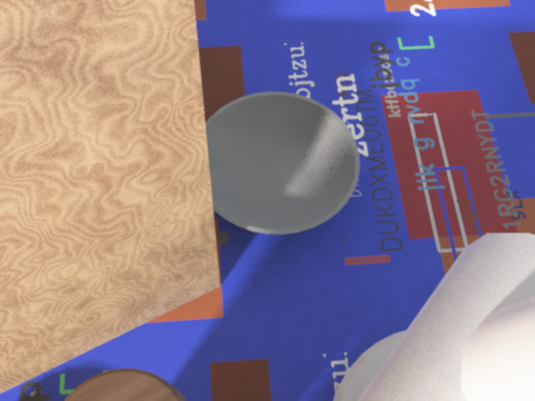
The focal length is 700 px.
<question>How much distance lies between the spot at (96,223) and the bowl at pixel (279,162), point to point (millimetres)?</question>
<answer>It comes to 211 millimetres.</answer>
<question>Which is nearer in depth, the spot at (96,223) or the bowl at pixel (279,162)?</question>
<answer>Closer: the spot at (96,223)</answer>
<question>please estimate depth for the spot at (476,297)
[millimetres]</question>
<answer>It's about 299 millimetres away.</answer>
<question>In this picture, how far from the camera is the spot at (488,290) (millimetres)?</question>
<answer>I'd estimate 297 millimetres.</answer>
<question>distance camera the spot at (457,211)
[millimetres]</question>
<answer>Looks like 506 millimetres.</answer>
